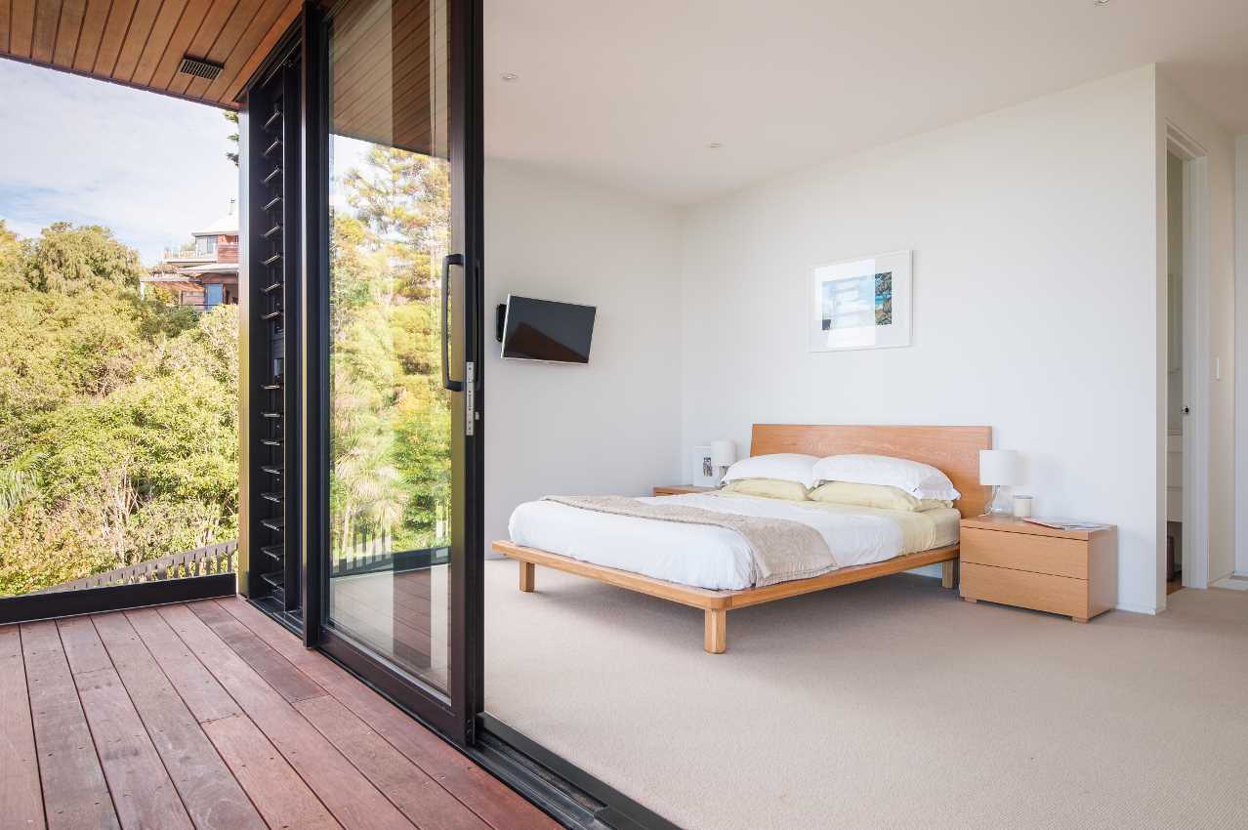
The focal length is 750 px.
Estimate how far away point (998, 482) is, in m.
4.145
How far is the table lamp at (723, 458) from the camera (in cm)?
582.4
